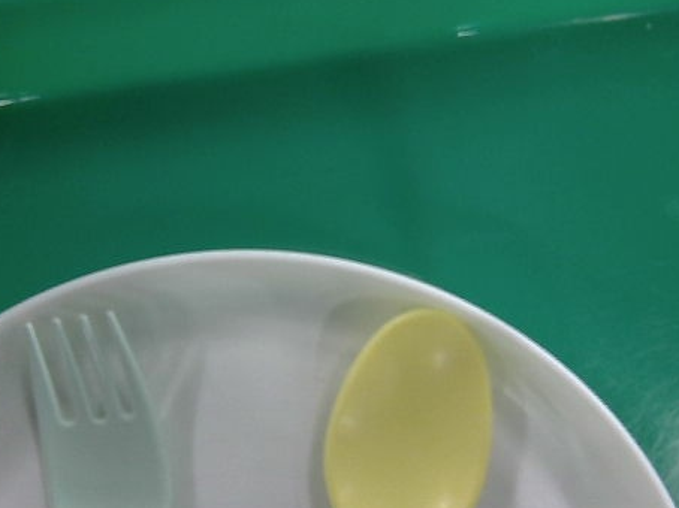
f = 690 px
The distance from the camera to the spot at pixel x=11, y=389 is 5.6 inches.
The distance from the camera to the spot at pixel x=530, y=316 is 6.0 inches.
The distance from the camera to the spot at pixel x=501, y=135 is 6.0 inches.
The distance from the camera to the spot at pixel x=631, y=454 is 5.6 inches.
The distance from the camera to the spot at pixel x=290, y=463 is 5.8 inches.
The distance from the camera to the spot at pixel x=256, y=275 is 5.4 inches.
